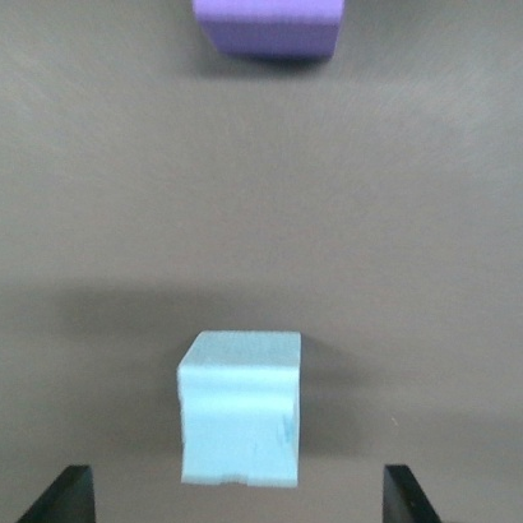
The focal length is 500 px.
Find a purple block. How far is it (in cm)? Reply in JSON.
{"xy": [269, 28], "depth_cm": 21.7}
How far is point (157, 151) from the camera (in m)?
0.273
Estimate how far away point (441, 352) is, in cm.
28.7
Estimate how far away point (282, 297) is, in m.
0.287
